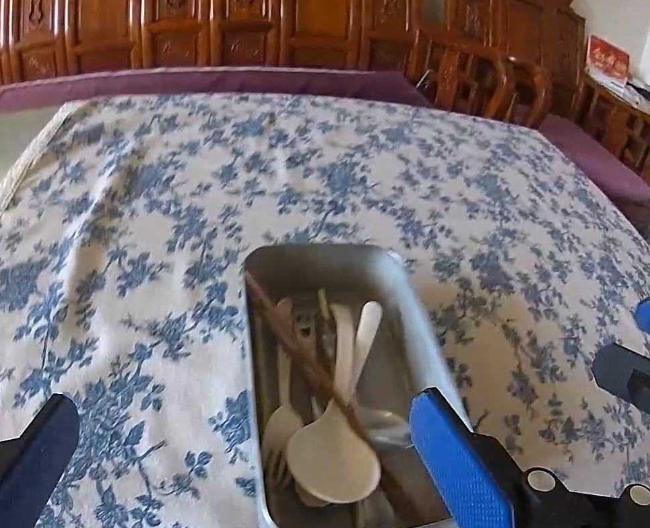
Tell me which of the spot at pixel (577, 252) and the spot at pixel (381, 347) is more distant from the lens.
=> The spot at pixel (577, 252).
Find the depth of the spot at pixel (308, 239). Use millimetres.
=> Roughly 404 millimetres.
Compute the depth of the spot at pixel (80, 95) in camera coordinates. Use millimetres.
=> Roughly 932 millimetres.
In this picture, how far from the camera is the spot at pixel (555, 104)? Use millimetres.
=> Roughly 1458 millimetres.
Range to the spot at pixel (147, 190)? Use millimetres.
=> Roughly 430 millimetres.
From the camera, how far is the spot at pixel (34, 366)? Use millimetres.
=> Roughly 244 millimetres.
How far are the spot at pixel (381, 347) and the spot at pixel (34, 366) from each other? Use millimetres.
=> Roughly 269 millimetres.
